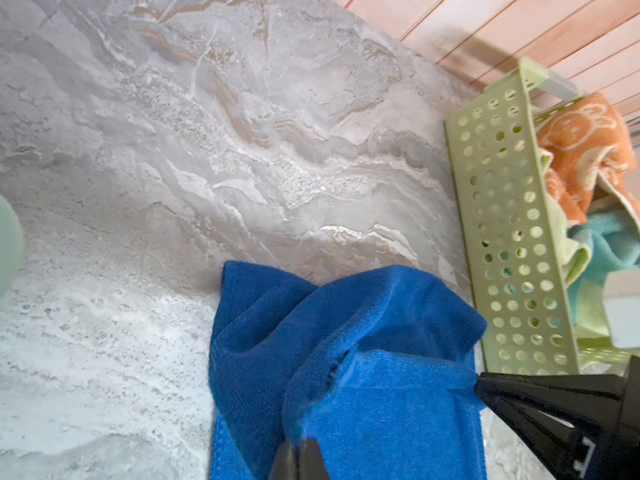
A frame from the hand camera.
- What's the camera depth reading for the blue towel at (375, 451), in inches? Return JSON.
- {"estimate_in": 9.8}
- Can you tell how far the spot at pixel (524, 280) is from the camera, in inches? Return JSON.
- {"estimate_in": 12.7}
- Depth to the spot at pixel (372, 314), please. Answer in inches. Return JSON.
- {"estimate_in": 8.6}
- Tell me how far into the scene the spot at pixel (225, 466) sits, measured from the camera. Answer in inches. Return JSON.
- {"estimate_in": 7.2}
